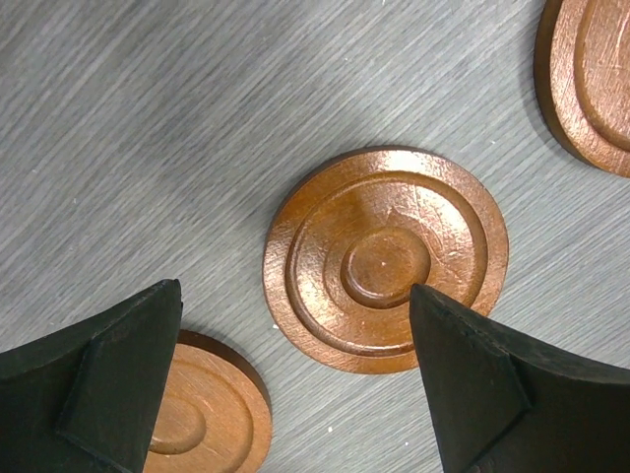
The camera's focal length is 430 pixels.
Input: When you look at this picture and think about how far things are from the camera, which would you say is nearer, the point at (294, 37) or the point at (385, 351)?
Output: The point at (294, 37), it seems.
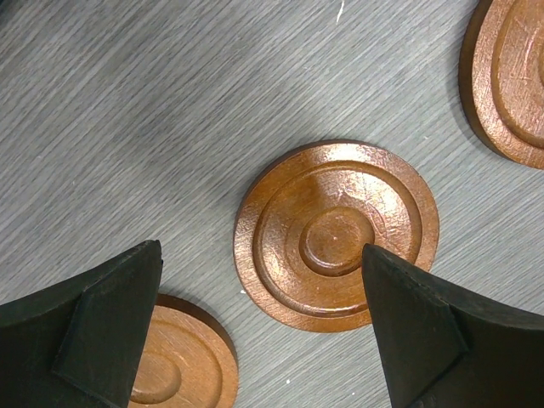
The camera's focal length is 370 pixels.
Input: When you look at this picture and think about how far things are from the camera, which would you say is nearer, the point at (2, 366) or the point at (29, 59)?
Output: The point at (2, 366), it seems.
